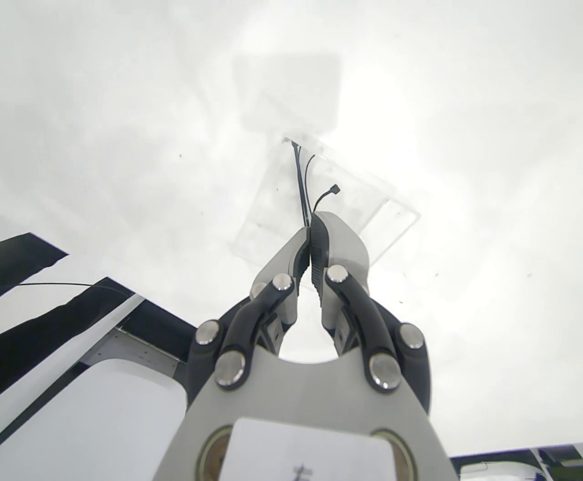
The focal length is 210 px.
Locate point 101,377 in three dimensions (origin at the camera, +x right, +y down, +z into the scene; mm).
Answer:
(-257, 189, 250)

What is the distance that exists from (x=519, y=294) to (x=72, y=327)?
1.084 meters

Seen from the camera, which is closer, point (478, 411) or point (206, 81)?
point (206, 81)

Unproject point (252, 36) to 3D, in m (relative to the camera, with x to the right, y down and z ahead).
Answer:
(-0.034, -0.112, 0.120)

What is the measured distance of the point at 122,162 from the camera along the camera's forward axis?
165 mm

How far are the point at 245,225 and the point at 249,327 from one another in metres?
0.125

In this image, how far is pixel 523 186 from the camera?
0.144 metres

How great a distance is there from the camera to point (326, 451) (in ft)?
0.140

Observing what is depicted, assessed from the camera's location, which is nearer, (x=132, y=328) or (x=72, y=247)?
(x=72, y=247)

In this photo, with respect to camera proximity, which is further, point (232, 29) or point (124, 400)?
point (124, 400)

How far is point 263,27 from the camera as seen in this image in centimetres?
11.8

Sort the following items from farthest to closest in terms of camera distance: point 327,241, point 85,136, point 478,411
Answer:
point 478,411, point 85,136, point 327,241

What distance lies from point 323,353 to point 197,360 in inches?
9.63

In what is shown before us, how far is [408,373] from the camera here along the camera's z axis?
2.36 inches

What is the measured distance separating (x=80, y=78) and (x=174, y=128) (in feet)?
0.215

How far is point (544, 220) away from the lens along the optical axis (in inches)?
6.03

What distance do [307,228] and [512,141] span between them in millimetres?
144

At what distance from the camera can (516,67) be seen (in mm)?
114

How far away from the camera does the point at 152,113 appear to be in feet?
0.477

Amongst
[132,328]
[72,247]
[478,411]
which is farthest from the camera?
[132,328]

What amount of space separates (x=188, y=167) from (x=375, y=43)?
0.153m

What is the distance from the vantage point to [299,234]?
11.9 centimetres

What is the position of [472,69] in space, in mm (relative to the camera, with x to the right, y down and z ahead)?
(94, -89, 117)
